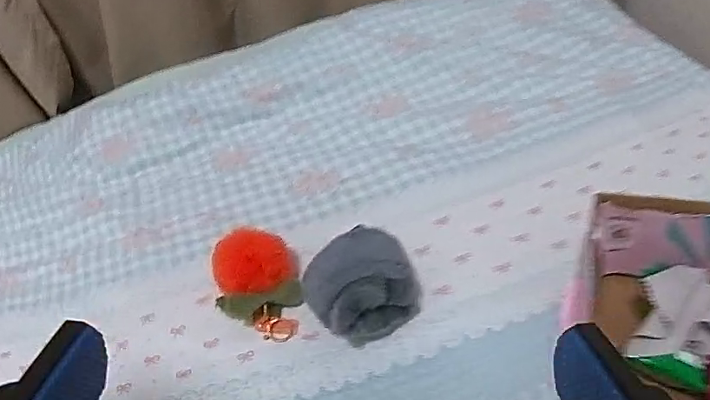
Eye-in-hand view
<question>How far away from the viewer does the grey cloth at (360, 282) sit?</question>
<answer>Around 41.2 centimetres.</answer>
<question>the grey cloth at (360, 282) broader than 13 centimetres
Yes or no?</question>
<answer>No.</answer>
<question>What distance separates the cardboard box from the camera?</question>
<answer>Around 36.6 centimetres.</answer>
